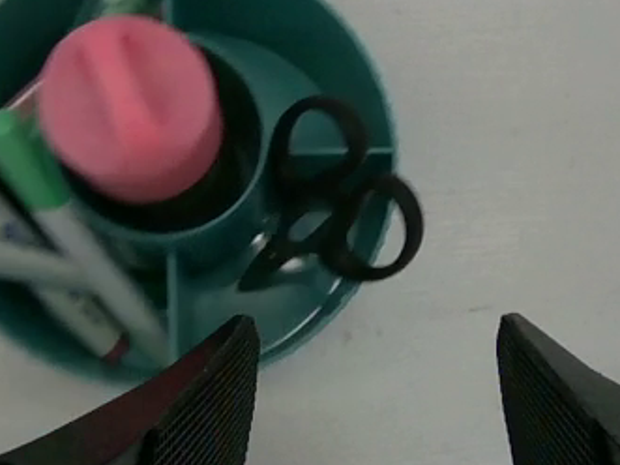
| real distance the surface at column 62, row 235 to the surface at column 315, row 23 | 4.7 inches |
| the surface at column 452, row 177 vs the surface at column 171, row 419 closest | The surface at column 171, row 419 |
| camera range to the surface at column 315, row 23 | 10.9 inches |
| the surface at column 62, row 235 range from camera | 9.4 inches |
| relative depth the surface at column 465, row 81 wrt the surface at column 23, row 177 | 5.5 inches |
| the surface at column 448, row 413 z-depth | 13.1 inches |
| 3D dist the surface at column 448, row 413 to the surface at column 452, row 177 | 4.4 inches |
